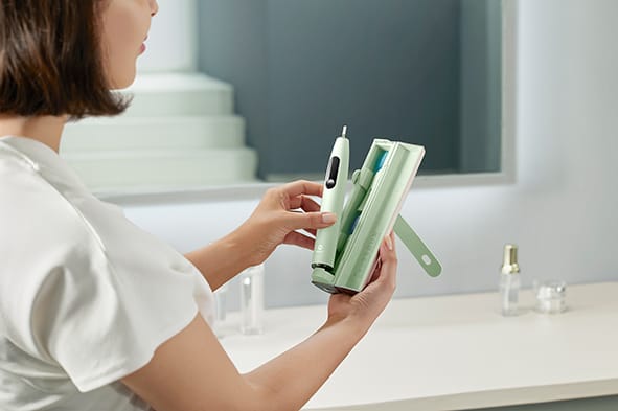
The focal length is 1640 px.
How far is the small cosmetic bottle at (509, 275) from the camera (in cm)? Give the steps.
Edges: (512, 243), (507, 315)
Actual span ≈ 14.3 cm
Apparent span = √((512 - 507)² + (315 - 243)²) = 72 px
Distance from the camera = focal length · actual span / apparent span = 1640 · 14.3 / 72 = 325.7 cm
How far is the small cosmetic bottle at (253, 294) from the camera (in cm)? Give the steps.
Edges: (252, 267), (252, 334)
Actual span ≈ 13.0 cm
Apparent span = 334 - 267 = 67 px
Distance from the camera = focal length · actual span / apparent span = 1640 · 13.0 / 67 = 318.2 cm
